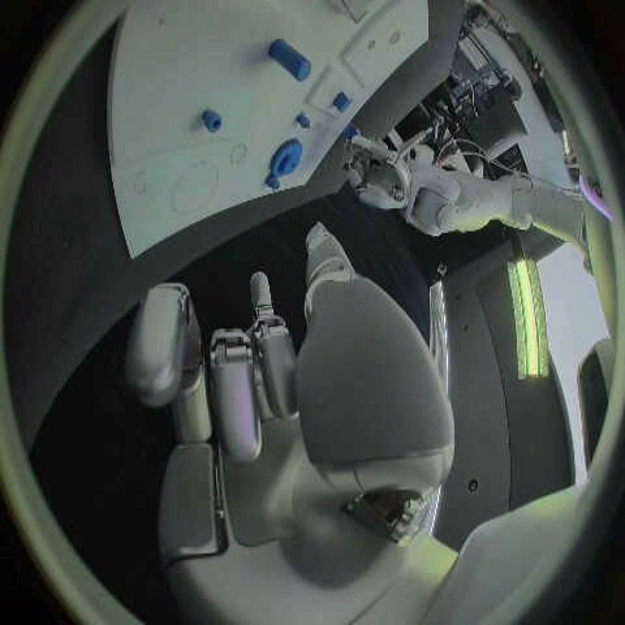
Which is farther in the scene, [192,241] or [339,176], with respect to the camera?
[339,176]

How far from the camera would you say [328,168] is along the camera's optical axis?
42.6 centimetres

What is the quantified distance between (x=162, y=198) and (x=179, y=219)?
0.04 meters

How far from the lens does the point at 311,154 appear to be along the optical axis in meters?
0.30

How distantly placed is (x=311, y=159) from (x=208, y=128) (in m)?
0.28

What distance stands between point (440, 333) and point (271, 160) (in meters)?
2.44

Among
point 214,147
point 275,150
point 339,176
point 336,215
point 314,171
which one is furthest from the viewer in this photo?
point 336,215

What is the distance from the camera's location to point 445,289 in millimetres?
2222

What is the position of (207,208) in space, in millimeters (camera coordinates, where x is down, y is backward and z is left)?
(-111, -201, 134)

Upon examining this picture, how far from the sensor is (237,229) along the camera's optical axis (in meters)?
0.33

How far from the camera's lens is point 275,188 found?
26.4cm

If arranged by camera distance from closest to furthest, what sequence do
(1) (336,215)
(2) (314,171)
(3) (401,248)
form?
(2) (314,171)
(1) (336,215)
(3) (401,248)

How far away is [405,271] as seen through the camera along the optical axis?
197.3 centimetres

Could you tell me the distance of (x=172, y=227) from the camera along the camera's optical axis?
0.553 feet

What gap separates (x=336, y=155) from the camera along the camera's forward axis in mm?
384

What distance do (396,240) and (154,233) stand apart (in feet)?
7.84

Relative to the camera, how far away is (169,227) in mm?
165

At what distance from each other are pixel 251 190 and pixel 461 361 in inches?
86.17

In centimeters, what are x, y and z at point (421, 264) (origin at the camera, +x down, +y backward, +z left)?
(-59.6, -244.0, -182.0)

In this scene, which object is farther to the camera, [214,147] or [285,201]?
[285,201]

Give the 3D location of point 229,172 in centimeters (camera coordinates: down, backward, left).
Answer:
(-13.8, -18.1, 9.5)

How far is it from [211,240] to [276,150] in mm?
166
